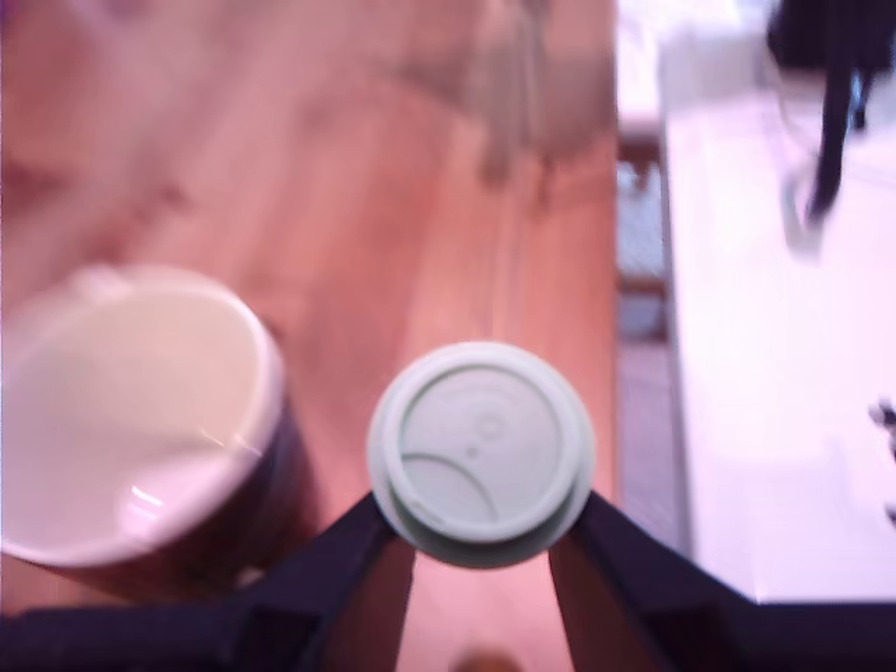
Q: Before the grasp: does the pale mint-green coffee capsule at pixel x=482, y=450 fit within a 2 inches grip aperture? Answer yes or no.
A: yes
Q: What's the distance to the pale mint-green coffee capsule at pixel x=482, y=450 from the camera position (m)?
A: 0.097 meters
